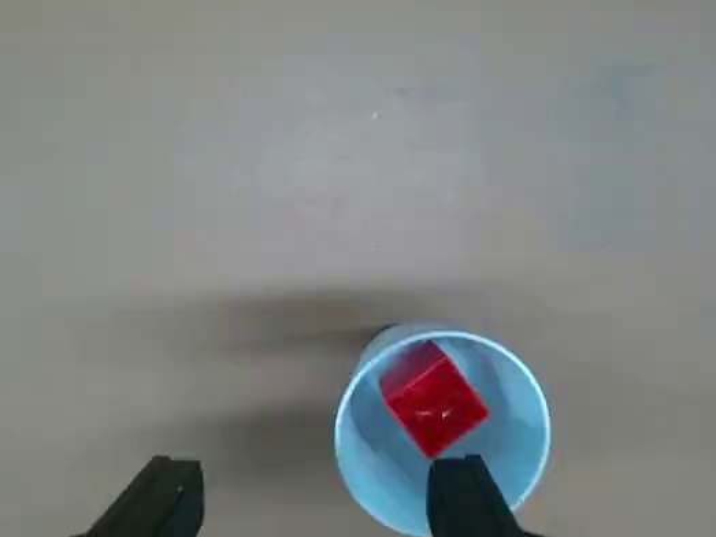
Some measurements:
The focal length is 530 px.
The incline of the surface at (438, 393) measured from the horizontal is 5°.
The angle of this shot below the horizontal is 86°.
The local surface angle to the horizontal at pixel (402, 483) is 79°.
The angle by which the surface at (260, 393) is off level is 0°.
